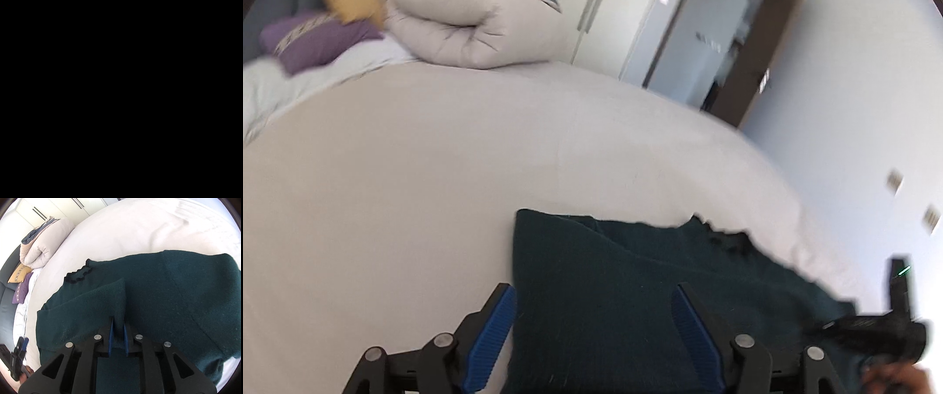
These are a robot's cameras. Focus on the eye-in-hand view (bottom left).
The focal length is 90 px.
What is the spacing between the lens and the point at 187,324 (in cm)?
8.5

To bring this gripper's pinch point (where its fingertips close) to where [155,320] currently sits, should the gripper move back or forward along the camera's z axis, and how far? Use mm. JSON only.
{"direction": "back", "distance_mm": 25}

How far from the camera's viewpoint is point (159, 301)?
0.111 m

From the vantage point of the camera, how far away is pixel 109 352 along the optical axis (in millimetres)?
63

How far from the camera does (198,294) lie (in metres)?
0.089

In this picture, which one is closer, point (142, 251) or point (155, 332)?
point (155, 332)

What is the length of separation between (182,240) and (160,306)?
0.163 metres

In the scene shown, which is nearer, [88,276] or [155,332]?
[155,332]

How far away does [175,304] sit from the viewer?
0.331ft

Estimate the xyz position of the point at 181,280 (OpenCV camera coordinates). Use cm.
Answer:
(8.7, -2.1, 10.8)

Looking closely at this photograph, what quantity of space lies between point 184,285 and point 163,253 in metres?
0.069

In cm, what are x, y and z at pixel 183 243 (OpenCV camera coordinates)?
(13.6, -10.7, 13.8)

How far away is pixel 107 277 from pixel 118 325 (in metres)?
0.092

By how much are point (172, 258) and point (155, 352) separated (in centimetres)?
13.7

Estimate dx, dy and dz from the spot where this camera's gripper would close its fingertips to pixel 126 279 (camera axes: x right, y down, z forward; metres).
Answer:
(0.011, -0.061, 0.015)

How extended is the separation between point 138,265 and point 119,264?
3.7cm

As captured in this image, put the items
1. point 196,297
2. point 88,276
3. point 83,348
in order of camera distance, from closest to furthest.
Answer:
1. point 83,348
2. point 196,297
3. point 88,276

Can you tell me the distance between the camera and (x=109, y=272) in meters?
0.167

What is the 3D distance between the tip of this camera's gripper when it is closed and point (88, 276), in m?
0.115

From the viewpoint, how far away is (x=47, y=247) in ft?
1.776

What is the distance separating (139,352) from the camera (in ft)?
0.204

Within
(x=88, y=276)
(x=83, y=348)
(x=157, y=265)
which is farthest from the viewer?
(x=88, y=276)

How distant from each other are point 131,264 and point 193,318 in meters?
0.126

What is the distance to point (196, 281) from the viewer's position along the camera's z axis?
95 millimetres

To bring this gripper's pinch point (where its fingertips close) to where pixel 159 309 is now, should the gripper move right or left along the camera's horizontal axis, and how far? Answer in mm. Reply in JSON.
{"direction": "right", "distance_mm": 49}

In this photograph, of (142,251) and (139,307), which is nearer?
(139,307)

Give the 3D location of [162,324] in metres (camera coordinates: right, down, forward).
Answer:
(0.051, 0.036, 0.099)
